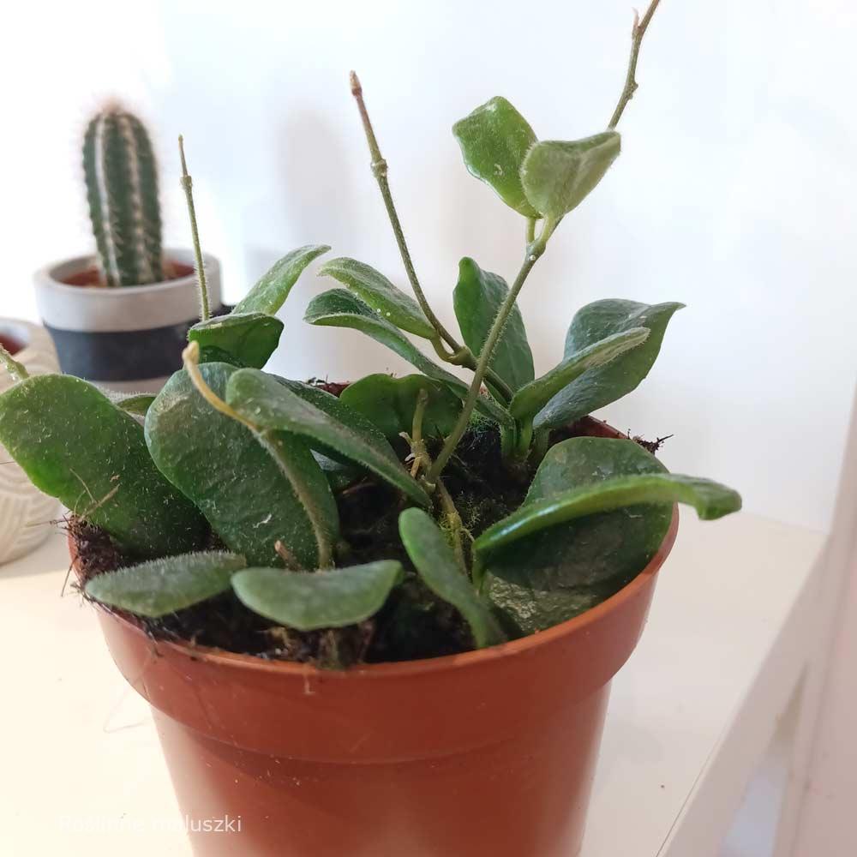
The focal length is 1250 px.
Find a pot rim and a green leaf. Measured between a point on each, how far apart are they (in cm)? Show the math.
Pot rim: at (424, 662), depth: about 23.7 cm
Green leaf: at (609, 500), depth: about 22.9 cm
Difference in the image plane: about 4.6 cm
Depth difference = 23.7 - 22.9 = 0.8 cm
Straight-line distance = sqrt(difference in the image plane^2 + depth difference^2) = sqrt(4.6^2 + 0.8^2) = 4.7 cm
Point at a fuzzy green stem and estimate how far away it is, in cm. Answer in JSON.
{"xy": [404, 254], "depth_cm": 27.9}
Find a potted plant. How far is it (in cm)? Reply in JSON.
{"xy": [124, 269], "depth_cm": 55.0}
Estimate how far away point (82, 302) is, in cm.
51.9
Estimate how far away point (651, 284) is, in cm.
45.4
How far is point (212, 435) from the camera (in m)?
0.250
